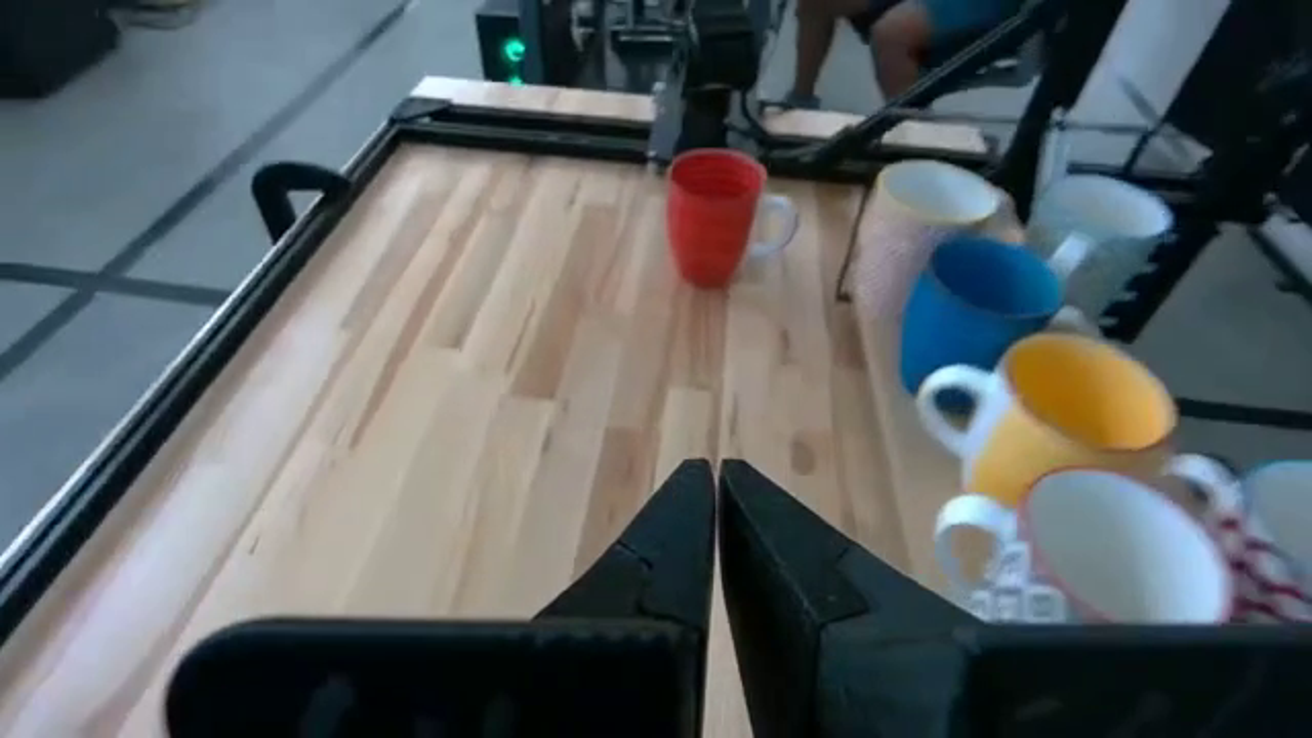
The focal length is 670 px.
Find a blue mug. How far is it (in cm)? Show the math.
Location: (972, 316)
Endpoints: (903, 329), (1056, 272)
Span in pixels = sqrt((1056 - 903)^2 + (329 - 272)^2) = 163 px
Actual span ≈ 10.2 cm
Distance = focal length * actual span / span in pixels = 670 * 10.2 / 163 = 41.9 cm
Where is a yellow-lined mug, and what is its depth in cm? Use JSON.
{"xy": [1073, 402], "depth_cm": 37.2}
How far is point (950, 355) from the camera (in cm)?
42.5
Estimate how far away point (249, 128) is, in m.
2.550
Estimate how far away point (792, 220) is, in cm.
59.7
